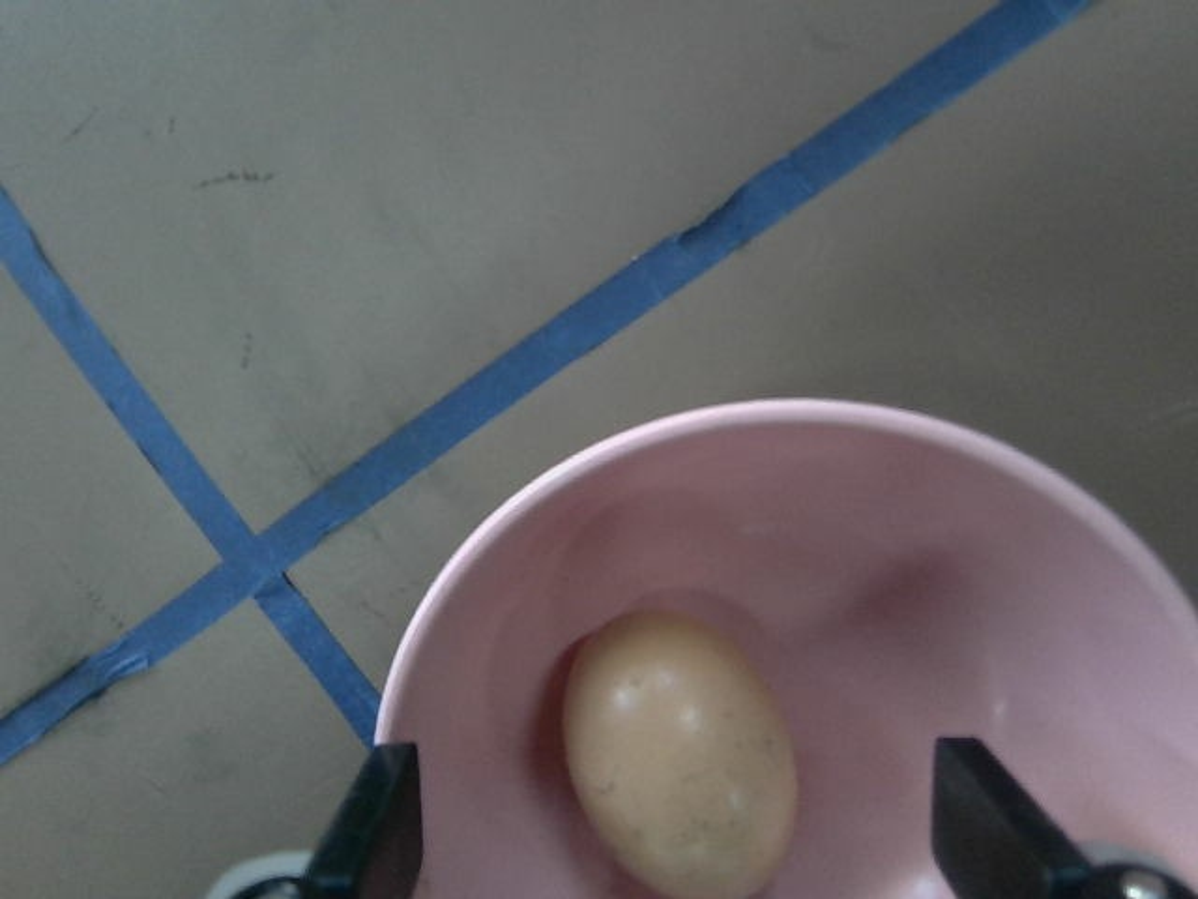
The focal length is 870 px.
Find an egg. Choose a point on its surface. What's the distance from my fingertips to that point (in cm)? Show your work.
Where the fingertips would meet: at (670, 763), depth ~ 16.0 cm
Egg: at (680, 750), depth ~ 15.8 cm
Ahead = object depth - fingertip depth = 15.8 - 16.0 = -0.2 cm
Right of the fingertips ~ 0.2 cm
Down from the fingertips ~ -0.3 cm
Total distance = sqrt(ahead**2 + right**2 + down**2) = sqrt((-0.2)**2 + 0.2**2 + (-0.3)**2) = 0.4 cm
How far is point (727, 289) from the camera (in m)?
0.178
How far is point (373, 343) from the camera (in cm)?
18.9
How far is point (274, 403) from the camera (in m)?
0.195
